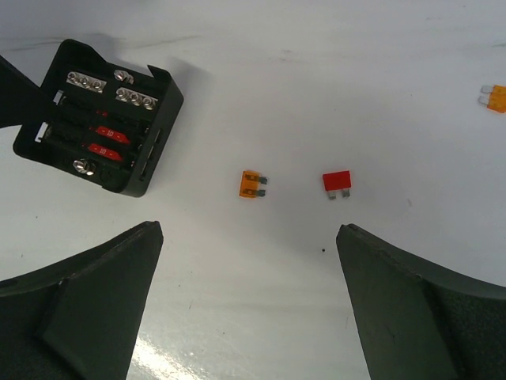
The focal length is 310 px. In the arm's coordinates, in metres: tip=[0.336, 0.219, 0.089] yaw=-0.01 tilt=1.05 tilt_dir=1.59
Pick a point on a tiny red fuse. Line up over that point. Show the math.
Tiny red fuse: at (104, 131)
Going straight down, the gripper lands at: (253, 235)
Offset right in the image ≈ -0.098 m
Offset up in the image ≈ 0.068 m
Image right, in the arm's axes = (cos(yaw), sin(yaw)) = (cos(-0.01), sin(-0.01)) = (1.000, -0.010)
Image up, in the arm's axes = (-sin(yaw), cos(yaw)) = (0.010, 1.000)
Move = offset right · image right + offset up · image up = -0.098 · (1.000, -0.010) + 0.068 · (0.010, 1.000) = (-0.097, 0.069) m
Target = tip + move = (0.336, 0.219) + (-0.097, 0.069) = (0.239, 0.288) m
Length of the move = √((-0.097)² + 0.069²) = 0.119 m
Lined up to begin with (within 0.02 m)? 0.119 ≥ 0.02, so no
